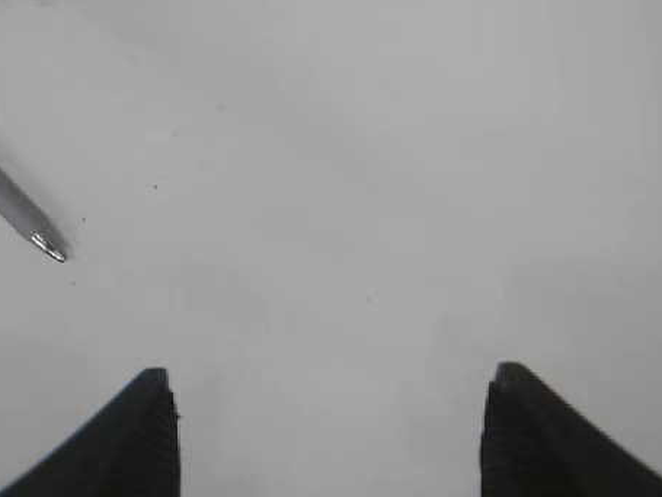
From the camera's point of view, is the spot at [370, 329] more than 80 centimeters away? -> no
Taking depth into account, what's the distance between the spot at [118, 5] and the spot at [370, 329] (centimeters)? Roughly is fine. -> 18
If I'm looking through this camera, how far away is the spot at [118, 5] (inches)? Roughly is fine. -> 12
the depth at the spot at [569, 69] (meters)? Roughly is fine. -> 0.31
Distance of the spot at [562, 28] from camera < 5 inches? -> no
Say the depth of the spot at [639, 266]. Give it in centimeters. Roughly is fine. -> 33
